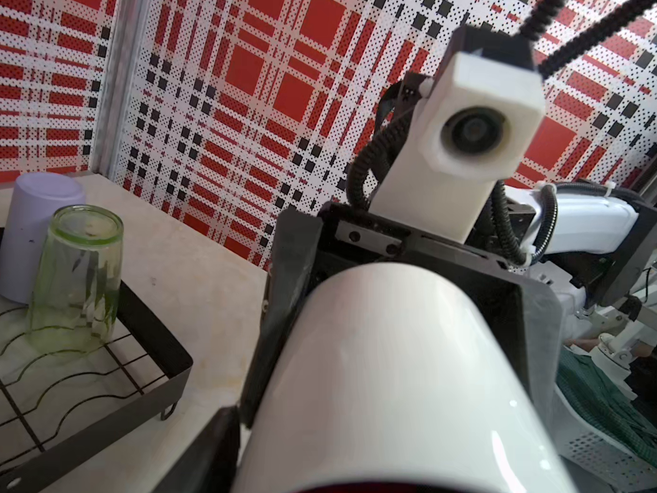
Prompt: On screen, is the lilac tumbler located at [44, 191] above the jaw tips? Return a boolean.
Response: True.

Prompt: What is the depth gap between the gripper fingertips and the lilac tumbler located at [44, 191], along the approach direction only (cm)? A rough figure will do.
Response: Around 27 centimeters to go.

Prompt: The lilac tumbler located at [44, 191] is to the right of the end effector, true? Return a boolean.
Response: False

